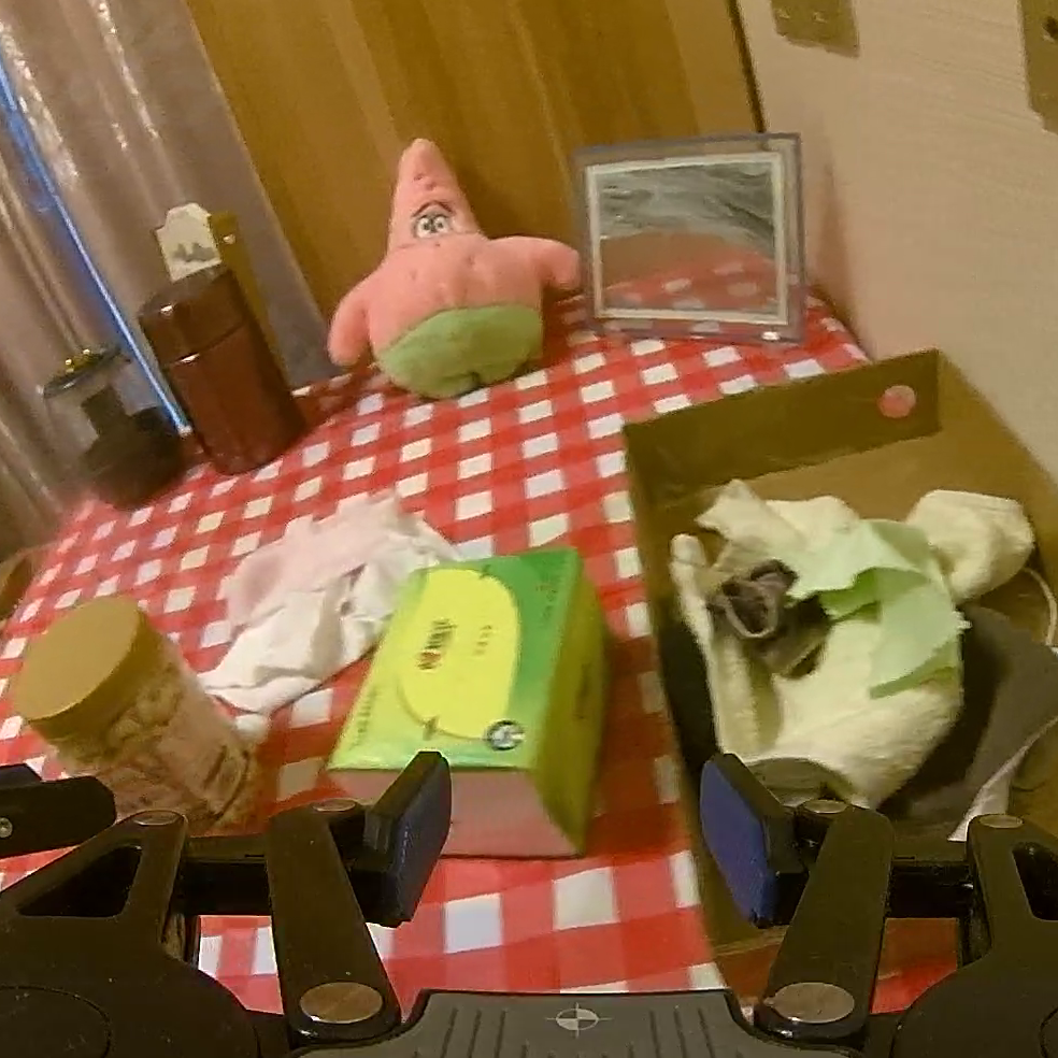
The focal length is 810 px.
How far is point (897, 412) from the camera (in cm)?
48.2
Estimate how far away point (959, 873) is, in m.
0.081
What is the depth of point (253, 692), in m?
0.497
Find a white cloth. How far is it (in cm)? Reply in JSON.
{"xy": [311, 598], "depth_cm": 52.9}
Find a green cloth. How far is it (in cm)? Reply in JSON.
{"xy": [885, 569], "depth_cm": 29.4}
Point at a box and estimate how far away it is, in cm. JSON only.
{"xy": [490, 661], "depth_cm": 34.2}
